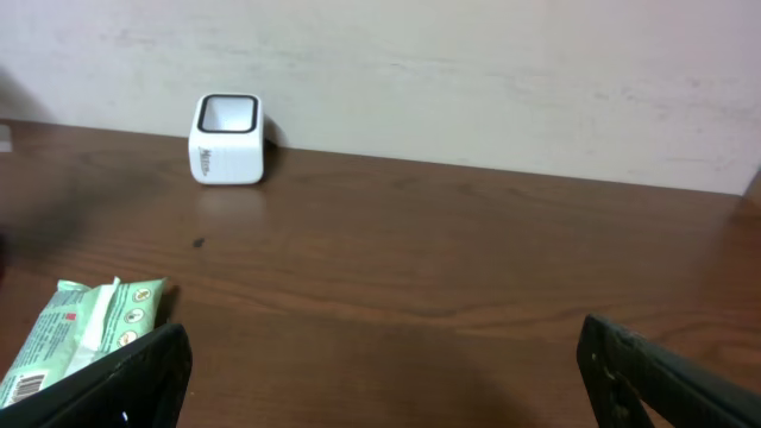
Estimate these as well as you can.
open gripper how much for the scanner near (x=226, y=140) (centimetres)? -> I'd put it at 8.9 centimetres.
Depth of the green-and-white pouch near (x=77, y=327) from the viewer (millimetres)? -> About 259 millimetres from the camera.
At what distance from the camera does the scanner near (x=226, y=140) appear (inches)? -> Looks like 18.5 inches.
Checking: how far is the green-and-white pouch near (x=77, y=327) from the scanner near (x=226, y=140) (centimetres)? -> approx 26.8 centimetres
